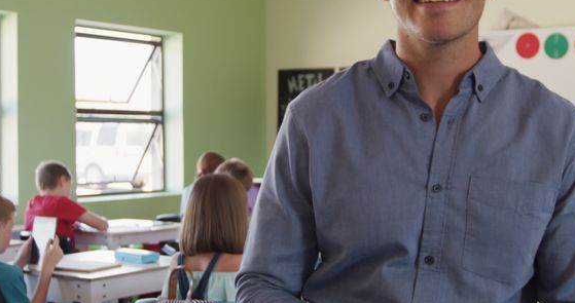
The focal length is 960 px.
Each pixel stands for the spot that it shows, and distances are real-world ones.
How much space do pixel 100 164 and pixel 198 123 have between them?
0.96 meters

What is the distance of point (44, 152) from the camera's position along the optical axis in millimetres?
6783

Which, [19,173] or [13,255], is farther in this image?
[19,173]

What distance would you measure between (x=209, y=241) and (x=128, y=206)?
4.17 metres

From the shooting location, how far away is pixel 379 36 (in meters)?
8.06

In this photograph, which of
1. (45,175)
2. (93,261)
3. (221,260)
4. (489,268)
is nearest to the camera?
(489,268)

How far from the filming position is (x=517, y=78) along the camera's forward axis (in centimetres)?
160

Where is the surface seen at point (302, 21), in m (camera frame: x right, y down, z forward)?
(0.14, -1.16, 8.55)

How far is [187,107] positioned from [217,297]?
469 cm

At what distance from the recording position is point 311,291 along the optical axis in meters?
1.57

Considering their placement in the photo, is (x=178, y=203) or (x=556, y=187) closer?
(x=556, y=187)

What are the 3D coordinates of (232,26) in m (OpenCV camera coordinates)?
(-0.47, -1.09, 8.43)

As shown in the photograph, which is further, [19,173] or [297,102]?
[19,173]

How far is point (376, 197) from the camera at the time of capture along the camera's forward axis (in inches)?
59.1

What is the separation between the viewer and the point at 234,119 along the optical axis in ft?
27.7

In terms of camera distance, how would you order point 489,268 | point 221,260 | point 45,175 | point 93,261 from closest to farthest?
point 489,268
point 221,260
point 93,261
point 45,175

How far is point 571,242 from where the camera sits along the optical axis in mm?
1516

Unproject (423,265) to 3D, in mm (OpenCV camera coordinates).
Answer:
(210, 177, 1472)

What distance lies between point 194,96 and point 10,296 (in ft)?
14.8

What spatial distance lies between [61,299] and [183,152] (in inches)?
151

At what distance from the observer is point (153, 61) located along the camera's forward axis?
8.03 m

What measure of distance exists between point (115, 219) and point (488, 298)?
19.9 feet

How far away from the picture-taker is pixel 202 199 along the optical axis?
3.44m
